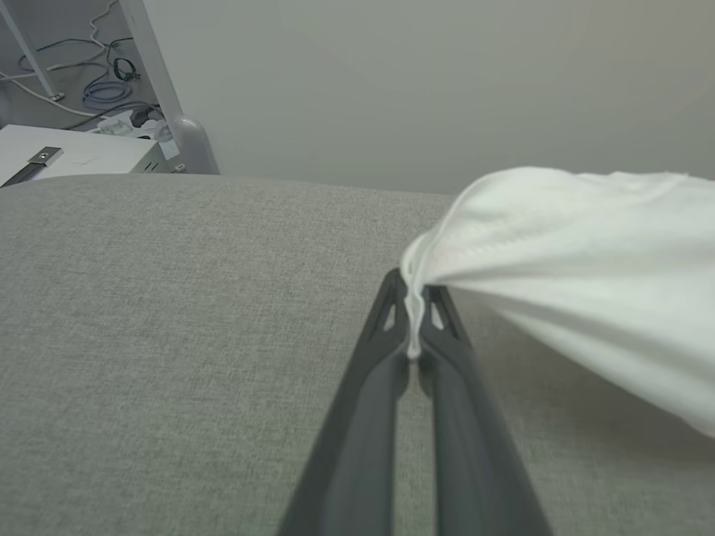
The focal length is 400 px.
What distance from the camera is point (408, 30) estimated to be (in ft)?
1.171

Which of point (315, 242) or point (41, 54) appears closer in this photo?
point (315, 242)

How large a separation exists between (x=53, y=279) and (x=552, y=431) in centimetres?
24.0

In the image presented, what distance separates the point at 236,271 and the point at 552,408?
158 millimetres

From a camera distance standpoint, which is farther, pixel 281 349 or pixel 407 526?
pixel 281 349

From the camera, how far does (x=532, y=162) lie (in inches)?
16.90

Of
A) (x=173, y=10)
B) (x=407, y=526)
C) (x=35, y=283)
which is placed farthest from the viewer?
(x=173, y=10)

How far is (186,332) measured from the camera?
18.0cm

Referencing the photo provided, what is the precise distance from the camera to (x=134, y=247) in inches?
8.58

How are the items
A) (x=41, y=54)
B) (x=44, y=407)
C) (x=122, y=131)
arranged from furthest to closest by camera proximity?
(x=41, y=54), (x=122, y=131), (x=44, y=407)

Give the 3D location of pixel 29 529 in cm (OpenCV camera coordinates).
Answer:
(-10.6, 8.5, 13.4)

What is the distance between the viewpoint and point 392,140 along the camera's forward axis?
1.488 ft

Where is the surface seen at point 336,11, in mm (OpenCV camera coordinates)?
(-20, -242, 361)

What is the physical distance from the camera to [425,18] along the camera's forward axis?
13.59 inches

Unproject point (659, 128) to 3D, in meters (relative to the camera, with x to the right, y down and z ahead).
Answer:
(0.310, -0.144, 0.363)

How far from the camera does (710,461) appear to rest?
136 mm

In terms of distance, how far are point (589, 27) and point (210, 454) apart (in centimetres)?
41.3

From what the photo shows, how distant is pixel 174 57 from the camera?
445 millimetres

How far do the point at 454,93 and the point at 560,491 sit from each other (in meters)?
0.370

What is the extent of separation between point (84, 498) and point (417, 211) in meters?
0.201

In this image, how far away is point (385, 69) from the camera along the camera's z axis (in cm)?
39.2

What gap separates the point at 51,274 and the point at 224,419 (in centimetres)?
12.8

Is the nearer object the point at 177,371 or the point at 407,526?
the point at 407,526
